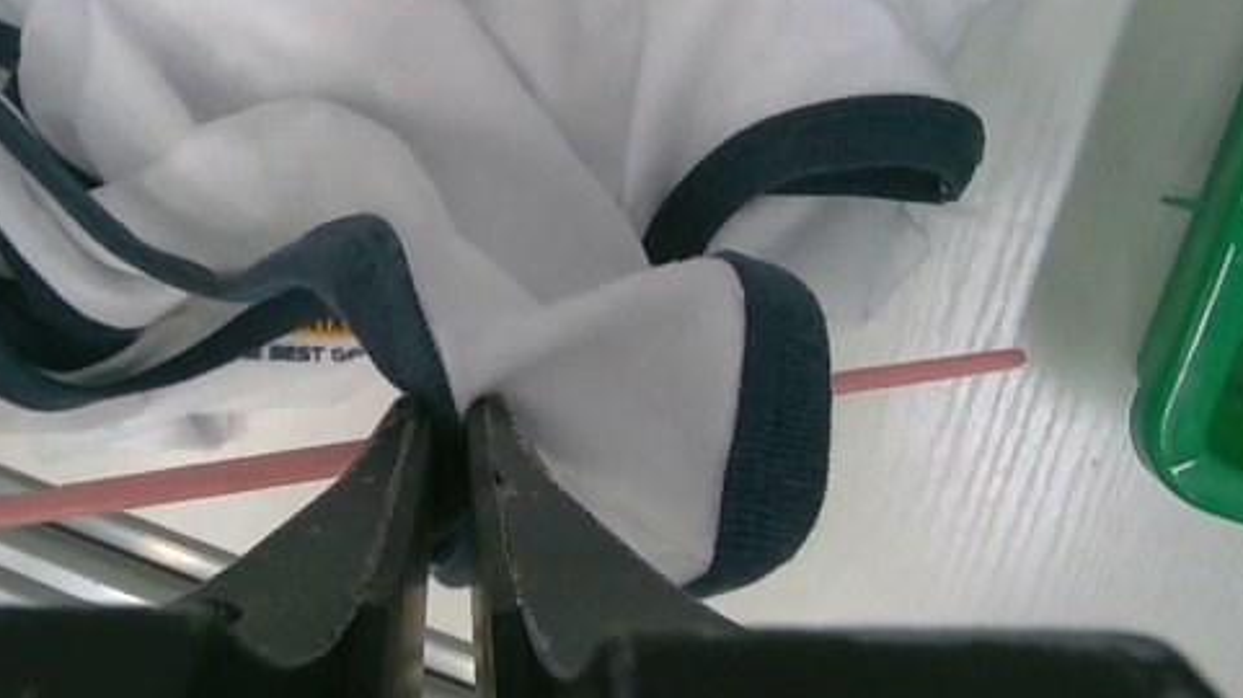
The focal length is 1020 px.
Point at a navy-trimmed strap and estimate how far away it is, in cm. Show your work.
Location: (908, 148)
Endpoints: (665, 200), (983, 129)
Size in the image = sqrt((983 - 665)**2 + (200 - 129)**2) = 326 px
Physical size ~ 7.5 cm
Distance = focal length * physical size / size in the image = 1020 * 7.5 / 326 = 23.5 cm
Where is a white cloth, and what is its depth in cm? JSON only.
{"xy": [404, 76], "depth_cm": 24.0}
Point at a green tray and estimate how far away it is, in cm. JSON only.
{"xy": [1213, 290], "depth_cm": 20.7}
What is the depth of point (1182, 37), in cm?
25.6
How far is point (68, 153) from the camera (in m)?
0.269
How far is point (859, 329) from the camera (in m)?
0.287
